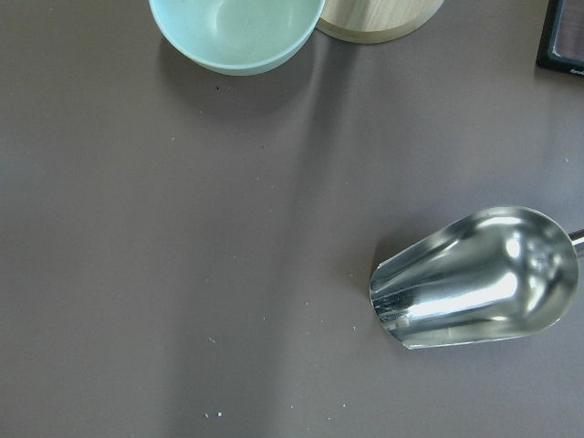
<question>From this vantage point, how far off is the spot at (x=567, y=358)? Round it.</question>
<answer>approx. 0.34 metres</answer>
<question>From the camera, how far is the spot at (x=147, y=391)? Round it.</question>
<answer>approx. 0.35 metres</answer>
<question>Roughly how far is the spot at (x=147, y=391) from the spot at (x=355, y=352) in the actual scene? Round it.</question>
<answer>approx. 0.18 metres</answer>
